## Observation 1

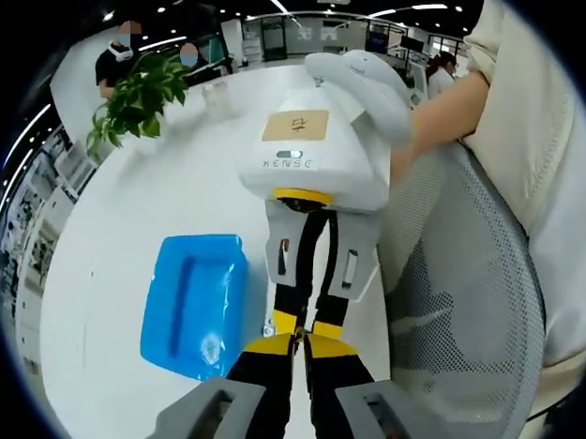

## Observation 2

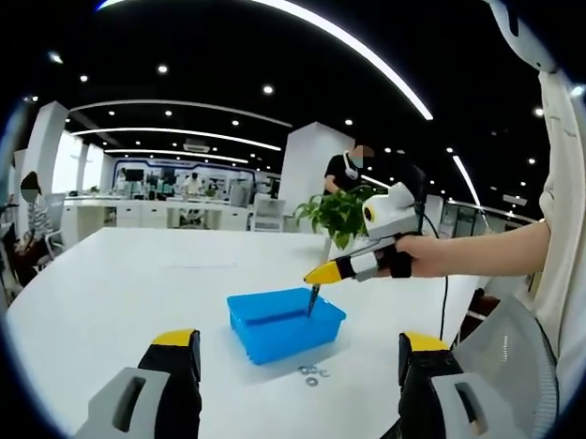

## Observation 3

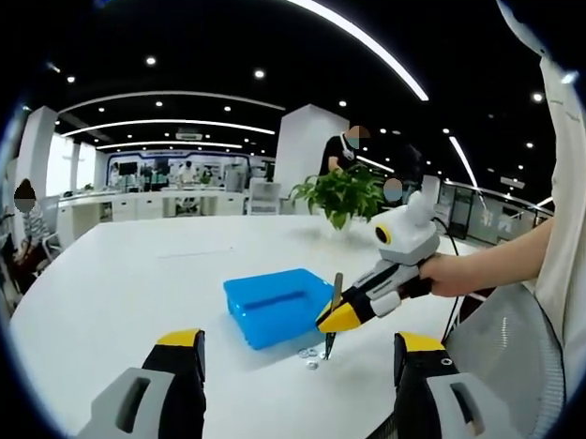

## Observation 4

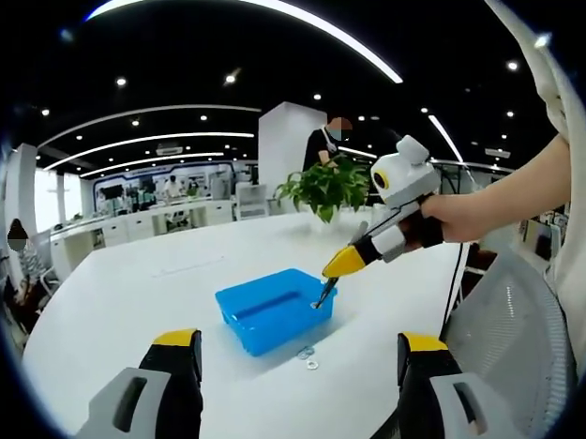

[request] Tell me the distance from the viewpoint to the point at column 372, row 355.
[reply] 203 millimetres
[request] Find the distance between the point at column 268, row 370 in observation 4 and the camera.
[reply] 191 millimetres
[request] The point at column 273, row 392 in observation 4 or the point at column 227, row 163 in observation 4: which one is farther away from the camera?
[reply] the point at column 227, row 163 in observation 4
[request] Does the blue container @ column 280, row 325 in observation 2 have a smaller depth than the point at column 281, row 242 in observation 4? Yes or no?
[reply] yes
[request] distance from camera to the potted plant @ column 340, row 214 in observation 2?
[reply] 743 millimetres
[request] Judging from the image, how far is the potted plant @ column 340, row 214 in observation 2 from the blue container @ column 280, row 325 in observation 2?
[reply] 518 millimetres
